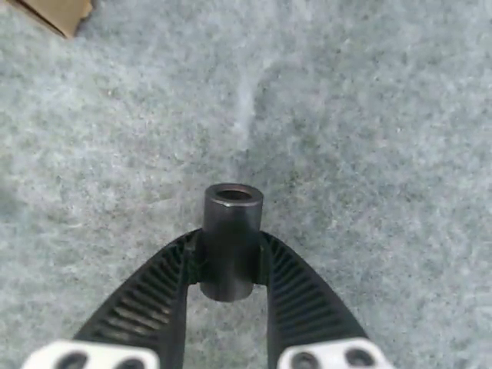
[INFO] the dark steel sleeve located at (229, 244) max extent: 1.6 in
